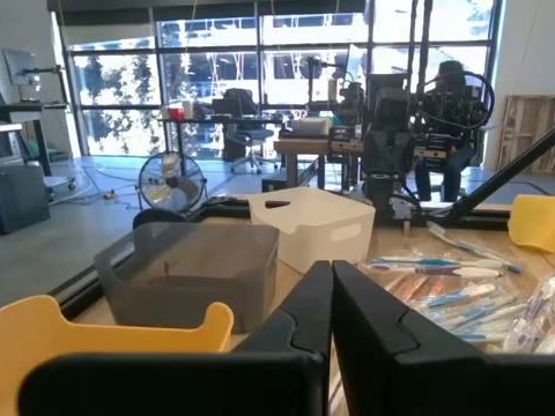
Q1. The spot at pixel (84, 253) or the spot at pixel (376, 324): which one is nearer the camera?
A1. The spot at pixel (376, 324).

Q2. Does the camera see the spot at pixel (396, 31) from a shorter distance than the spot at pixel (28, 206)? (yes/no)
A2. No.

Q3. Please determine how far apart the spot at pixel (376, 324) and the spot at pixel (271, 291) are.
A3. 41 cm.

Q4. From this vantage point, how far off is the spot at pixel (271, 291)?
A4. 46 cm.

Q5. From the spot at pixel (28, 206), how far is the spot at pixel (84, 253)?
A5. 101 cm.

